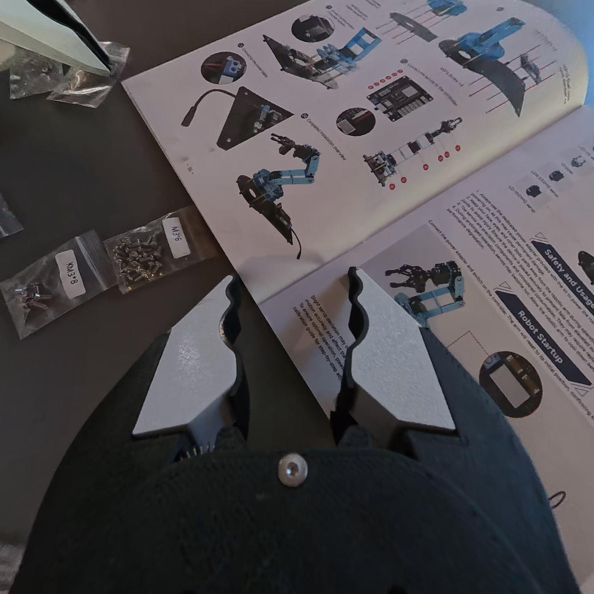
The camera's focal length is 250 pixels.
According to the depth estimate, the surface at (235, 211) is 6 inches from the camera.
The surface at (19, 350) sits 6 inches from the camera.
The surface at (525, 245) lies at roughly 6 inches from the camera.
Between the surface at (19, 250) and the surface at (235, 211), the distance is 5 inches.
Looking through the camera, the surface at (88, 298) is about 6 inches away.
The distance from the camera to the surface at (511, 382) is 5 inches.
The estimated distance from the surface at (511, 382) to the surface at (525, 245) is 3 inches.
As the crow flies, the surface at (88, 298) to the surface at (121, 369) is 2 inches.
